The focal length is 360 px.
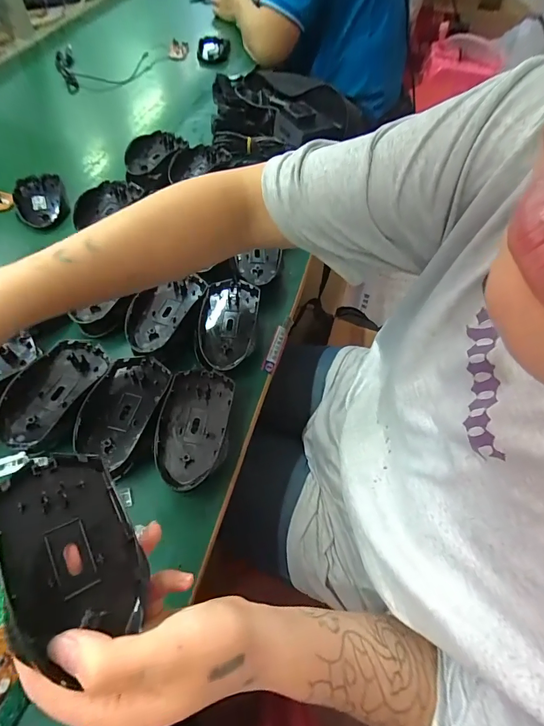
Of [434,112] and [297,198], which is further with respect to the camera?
[297,198]

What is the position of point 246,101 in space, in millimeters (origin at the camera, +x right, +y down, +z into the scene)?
(-44, -449, 625)

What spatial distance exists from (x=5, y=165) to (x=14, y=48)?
23.0 cm

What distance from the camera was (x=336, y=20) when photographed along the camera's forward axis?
78.8cm

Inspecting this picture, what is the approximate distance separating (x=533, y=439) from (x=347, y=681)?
195mm

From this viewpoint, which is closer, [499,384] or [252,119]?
[499,384]

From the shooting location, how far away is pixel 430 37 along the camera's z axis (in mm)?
2039

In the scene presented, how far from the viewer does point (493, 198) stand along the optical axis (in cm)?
21.0

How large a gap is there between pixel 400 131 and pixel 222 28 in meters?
0.925

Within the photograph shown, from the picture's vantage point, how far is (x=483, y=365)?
21.8 centimetres

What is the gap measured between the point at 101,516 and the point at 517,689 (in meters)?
0.234

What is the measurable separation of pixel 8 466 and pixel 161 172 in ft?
1.409

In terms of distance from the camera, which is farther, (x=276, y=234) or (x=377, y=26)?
(x=377, y=26)

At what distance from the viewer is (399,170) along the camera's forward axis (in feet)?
0.773

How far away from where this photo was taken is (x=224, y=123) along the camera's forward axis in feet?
1.956

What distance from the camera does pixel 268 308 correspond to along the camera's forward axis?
436mm

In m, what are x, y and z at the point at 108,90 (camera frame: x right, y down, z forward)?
(-0.314, -0.523, 0.699)

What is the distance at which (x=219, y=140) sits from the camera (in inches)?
23.10

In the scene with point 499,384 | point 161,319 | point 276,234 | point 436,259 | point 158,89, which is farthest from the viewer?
point 158,89

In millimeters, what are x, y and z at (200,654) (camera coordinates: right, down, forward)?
(-35, 144, 180)

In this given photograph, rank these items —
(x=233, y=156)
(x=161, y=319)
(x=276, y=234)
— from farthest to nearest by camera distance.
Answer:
(x=233, y=156) → (x=161, y=319) → (x=276, y=234)

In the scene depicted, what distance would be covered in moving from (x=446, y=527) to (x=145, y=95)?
947 millimetres

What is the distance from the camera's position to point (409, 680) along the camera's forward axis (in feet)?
0.854
